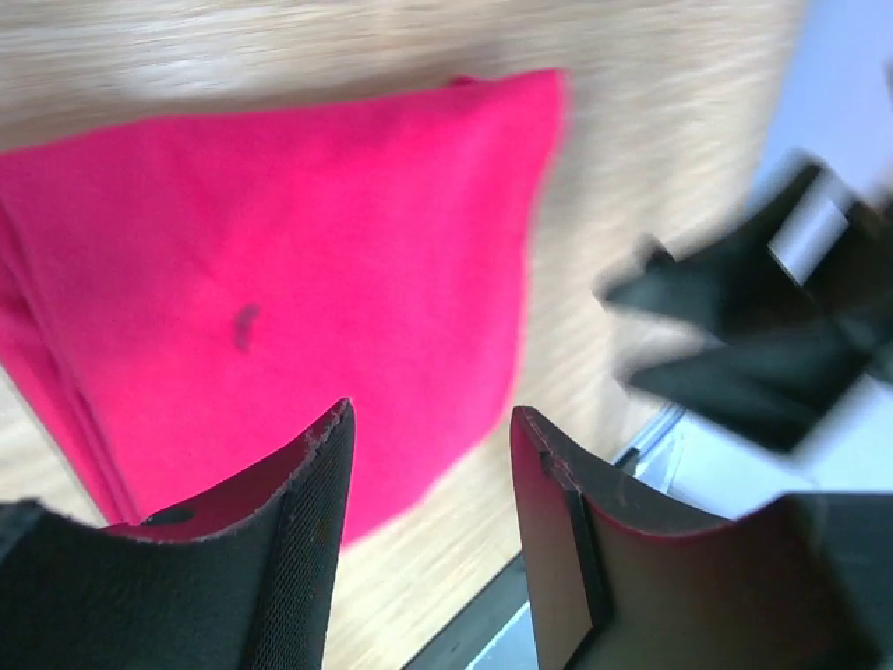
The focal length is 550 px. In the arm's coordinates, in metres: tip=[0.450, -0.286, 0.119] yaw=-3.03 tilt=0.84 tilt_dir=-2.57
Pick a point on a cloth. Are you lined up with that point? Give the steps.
Cloth: at (221, 275)
Where the gripper would land, going straight down: (279, 307)
Offset right in the image ≈ -0.018 m
Offset up in the image ≈ 0.018 m
Image right, in the arm's axes = (cos(yaw), sin(yaw)) = (cos(-3.03), sin(-3.03)) = (-0.994, -0.111)
Image up, in the arm's axes = (-sin(yaw), cos(yaw)) = (0.111, -0.994)
Move = offset right × image right + offset up × image up = -0.018 × (-0.994, -0.111) + 0.018 × (0.111, -0.994) = (0.020, -0.016) m
Target = tip + move = (0.450, -0.286) + (0.020, -0.016) = (0.470, -0.302) m
Length of the move = √(0.020² + (-0.016)²) = 0.026 m
Lined up (within 0.02 m)? 0.026 ≥ 0.02, so no
